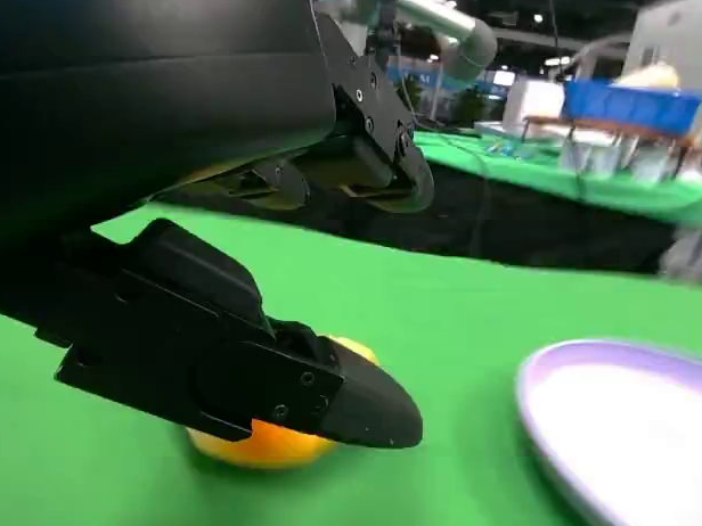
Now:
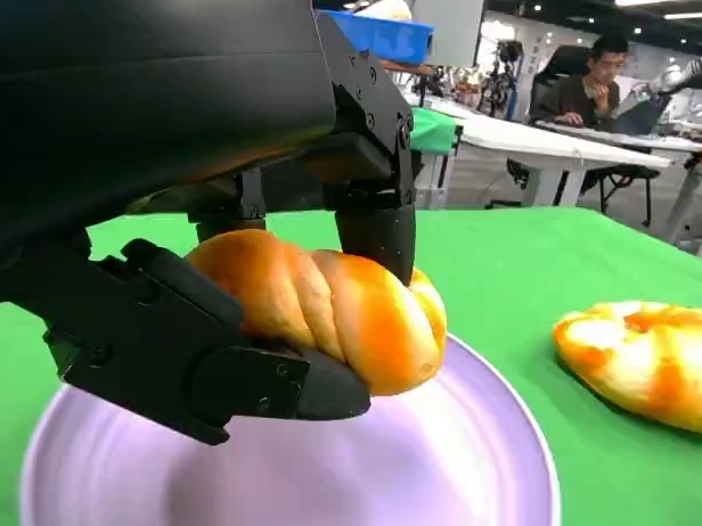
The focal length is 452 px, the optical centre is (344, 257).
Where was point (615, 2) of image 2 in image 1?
out of view
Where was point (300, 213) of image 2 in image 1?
[577, 275]
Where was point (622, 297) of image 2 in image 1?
out of view
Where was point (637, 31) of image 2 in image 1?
out of view
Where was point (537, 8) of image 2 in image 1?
out of view
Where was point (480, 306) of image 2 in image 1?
out of view
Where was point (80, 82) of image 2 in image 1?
on the gripper
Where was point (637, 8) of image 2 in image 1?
out of view
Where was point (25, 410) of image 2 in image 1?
[457, 400]
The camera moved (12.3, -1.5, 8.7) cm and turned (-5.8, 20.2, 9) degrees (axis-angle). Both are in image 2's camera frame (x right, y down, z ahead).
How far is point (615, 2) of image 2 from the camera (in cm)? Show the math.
In image 1: out of view, so can't triangulate
Depth ≈ 426.7 cm
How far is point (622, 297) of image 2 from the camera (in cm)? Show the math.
In image 1: out of view, so can't triangulate
Depth ≈ 39.3 cm
